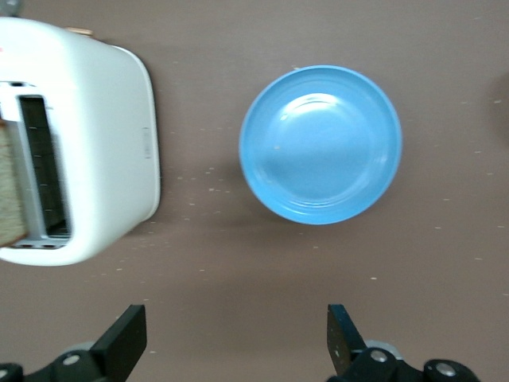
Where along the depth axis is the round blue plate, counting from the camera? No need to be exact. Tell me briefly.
Maybe 40cm.
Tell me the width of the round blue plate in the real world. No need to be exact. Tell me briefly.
Probably around 20cm.
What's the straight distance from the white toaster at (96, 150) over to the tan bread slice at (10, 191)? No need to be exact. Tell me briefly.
Approximately 8cm.
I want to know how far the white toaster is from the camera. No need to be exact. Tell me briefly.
28cm, roughly.
